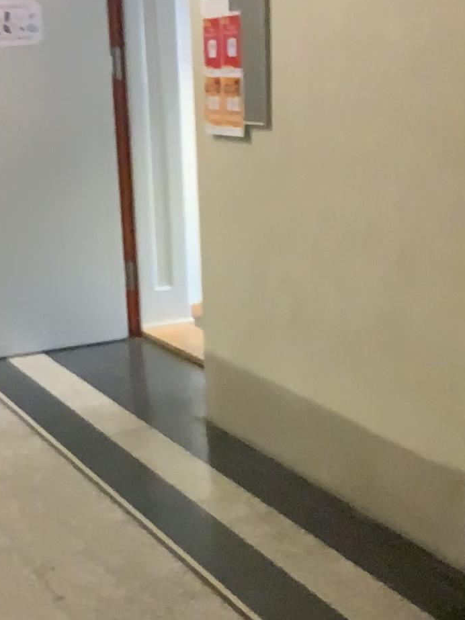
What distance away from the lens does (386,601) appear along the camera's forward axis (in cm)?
296

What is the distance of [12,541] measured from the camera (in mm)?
3400

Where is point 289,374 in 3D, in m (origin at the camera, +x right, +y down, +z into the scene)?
(0.21, 0.23, 3.89)

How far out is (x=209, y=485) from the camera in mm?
3798

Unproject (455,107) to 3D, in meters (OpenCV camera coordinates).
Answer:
(0.59, -0.53, 2.90)

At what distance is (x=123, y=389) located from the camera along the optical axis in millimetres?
4894

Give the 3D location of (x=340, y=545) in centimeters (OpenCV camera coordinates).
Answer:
(33, 73, 332)

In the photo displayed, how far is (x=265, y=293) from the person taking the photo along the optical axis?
396cm

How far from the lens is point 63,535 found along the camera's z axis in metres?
3.43

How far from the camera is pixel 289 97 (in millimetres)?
3655

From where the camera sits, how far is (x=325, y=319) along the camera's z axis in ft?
11.9

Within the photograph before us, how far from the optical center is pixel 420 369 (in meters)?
3.20
